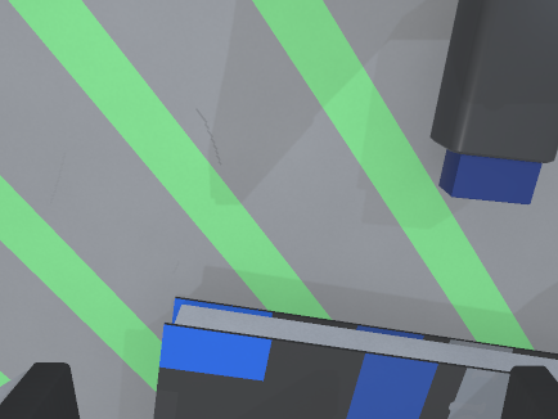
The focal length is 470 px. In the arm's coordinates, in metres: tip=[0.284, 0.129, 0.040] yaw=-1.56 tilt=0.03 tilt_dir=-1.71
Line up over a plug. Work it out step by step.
Plug: at (508, 93)
Where the gripper would land: (288, 283)
Gap right in the picture ≈ 0.043 m
Gap up in the picture ≈ 0.052 m
Picture right, in the arm's axes = (cos(yaw), sin(yaw)) = (cos(-1.56), sin(-1.56)) = (0.011, -1.000)
Picture up, in the arm's axes = (-sin(yaw), cos(yaw)) = (1.000, 0.011)
Move = gap right * picture right + gap up * picture up = 0.043 * (0.011, -1.000) + 0.052 * (1.000, 0.011) = (0.052, -0.042) m
Target = tip + move = (0.284, 0.129) + (0.052, -0.042) = (0.336, 0.087) m
Distance to move = sqrt(0.052^2 + (-0.042)^2) = 0.067 m
Lined up before moving (within 0.02 m)? 0.067 >= 0.02, so no
